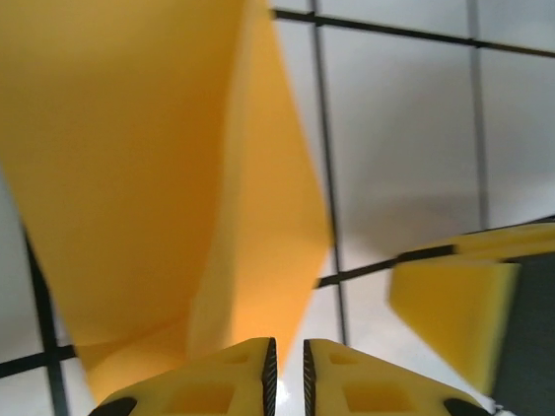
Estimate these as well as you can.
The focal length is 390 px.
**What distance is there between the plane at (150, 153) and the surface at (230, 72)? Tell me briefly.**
The straight-line distance between the plane at (150, 153) and the surface at (230, 72) is 3.9 cm.

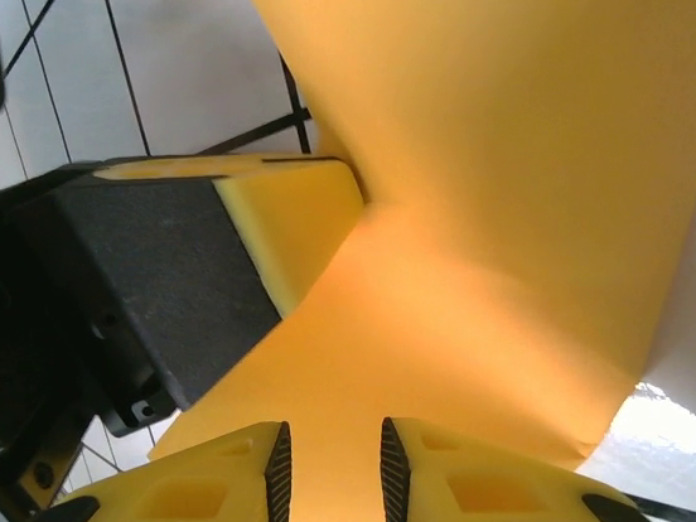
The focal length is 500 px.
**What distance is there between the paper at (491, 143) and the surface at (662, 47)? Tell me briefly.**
The straight-line distance between the paper at (491, 143) and the surface at (662, 47) is 3.4 cm.

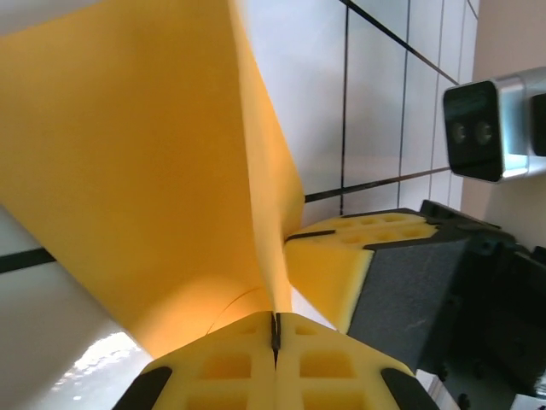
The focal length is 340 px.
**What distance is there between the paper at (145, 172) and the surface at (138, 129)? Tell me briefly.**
The straight-line distance between the paper at (145, 172) and the surface at (138, 129) is 1.2 cm.

